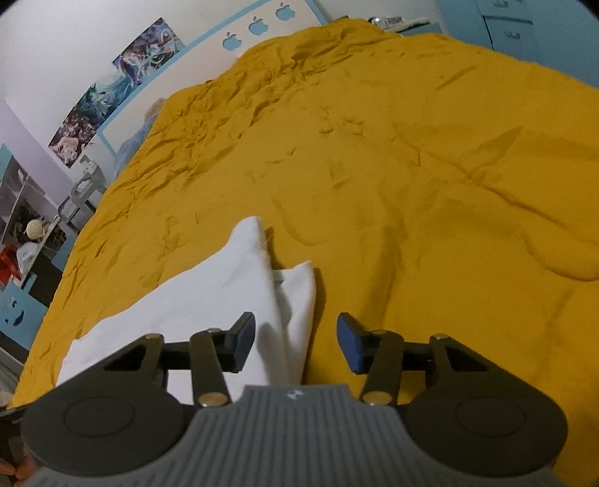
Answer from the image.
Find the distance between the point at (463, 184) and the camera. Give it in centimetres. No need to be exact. 18 cm.
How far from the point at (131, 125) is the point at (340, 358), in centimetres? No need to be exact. 192 cm.
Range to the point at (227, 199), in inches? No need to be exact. 15 in.
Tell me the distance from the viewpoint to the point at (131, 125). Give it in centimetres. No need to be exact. 145 cm.
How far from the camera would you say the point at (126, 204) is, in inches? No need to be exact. 36 in.
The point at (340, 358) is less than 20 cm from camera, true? Yes.
